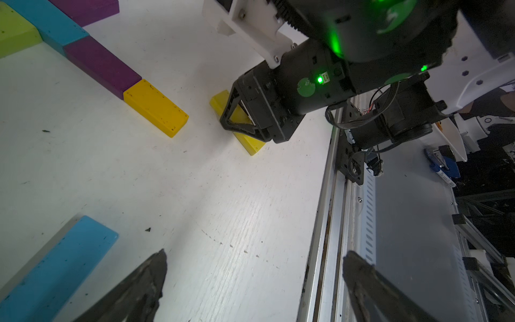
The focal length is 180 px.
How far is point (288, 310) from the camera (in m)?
0.206
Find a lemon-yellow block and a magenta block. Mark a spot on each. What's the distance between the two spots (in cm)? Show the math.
Lemon-yellow block: at (143, 97), depth ~ 19.1 cm
Magenta block: at (90, 56), depth ~ 17.8 cm
Offset in the image plane ~ 5.6 cm
Depth offset = 19.1 - 17.8 = 1.3 cm
Distance = sqrt(offset in the image plane**2 + depth offset**2) = sqrt(5.6**2 + 1.3**2) = 5.7 cm
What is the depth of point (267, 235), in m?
0.224
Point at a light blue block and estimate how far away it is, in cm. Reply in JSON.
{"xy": [51, 294], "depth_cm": 11.7}
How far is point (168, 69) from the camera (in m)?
0.232
